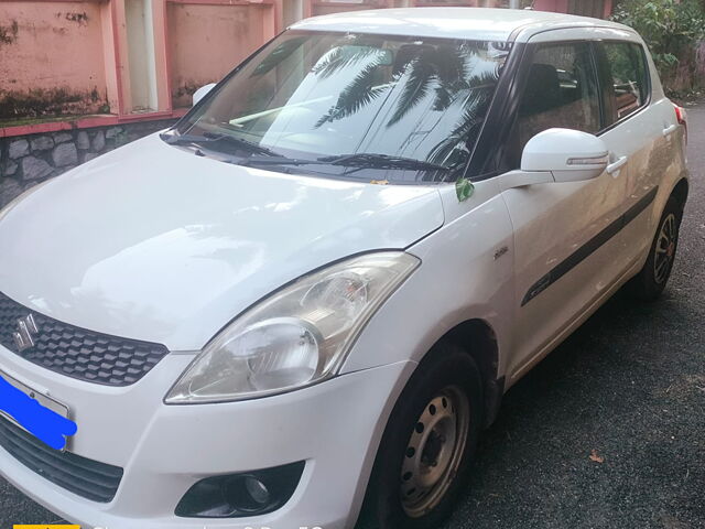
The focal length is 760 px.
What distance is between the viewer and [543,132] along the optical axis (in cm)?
277

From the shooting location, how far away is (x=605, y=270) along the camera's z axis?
3646mm

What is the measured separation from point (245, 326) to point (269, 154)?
3.56ft

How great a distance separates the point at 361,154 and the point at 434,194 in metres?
0.41

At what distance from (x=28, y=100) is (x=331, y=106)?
3232 mm

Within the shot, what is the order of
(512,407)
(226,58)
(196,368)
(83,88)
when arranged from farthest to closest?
(226,58) → (83,88) → (512,407) → (196,368)

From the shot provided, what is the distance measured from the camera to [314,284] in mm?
2121

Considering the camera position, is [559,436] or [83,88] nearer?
[559,436]

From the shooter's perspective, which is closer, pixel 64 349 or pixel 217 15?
pixel 64 349

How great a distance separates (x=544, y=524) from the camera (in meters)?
2.69

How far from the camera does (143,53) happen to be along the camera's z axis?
612cm

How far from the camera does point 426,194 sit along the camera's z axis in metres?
2.53

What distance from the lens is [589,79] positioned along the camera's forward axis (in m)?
3.60

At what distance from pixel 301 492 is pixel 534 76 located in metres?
1.97

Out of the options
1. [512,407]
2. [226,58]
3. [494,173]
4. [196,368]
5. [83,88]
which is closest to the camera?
[196,368]

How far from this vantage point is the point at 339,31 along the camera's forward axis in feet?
11.3

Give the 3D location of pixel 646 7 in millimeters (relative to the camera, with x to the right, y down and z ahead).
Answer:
(5499, -4818, 14164)

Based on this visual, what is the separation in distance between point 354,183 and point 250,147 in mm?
596

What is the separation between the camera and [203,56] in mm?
6668

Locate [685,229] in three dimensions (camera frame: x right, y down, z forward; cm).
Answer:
(279, -29, 634)

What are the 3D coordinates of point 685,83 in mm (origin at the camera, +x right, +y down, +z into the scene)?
(6797, -3696, 15422)

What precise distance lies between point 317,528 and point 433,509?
0.65 meters
